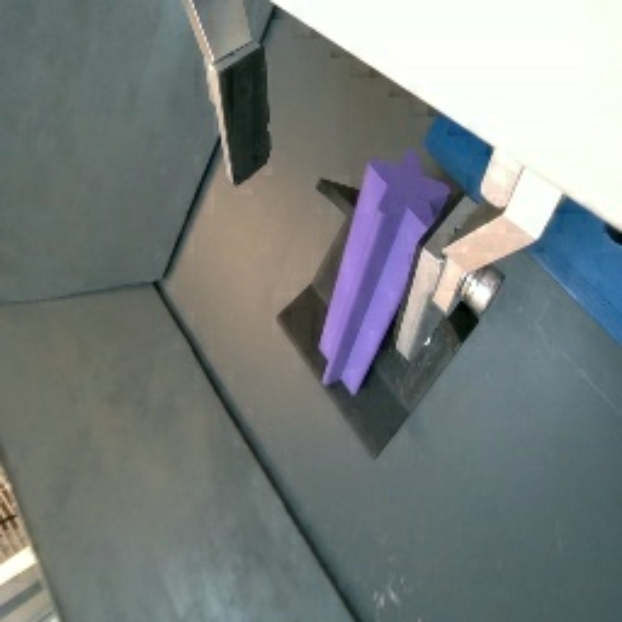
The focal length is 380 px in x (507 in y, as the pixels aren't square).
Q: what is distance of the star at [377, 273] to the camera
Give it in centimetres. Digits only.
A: 21.5
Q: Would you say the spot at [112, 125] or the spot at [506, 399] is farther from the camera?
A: spot at [112, 125]
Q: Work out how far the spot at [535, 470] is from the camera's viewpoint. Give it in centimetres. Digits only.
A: 26.6
